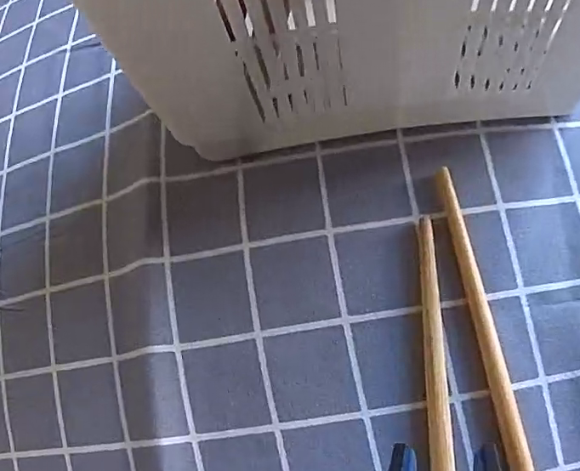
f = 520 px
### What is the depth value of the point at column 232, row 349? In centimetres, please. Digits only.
15.4

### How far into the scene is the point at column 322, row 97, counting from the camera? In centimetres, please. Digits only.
14.1

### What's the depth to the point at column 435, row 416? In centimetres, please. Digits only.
13.4

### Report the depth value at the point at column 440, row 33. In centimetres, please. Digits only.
11.5

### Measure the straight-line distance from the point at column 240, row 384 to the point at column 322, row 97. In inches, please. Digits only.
3.3

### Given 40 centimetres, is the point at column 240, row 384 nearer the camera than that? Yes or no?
yes

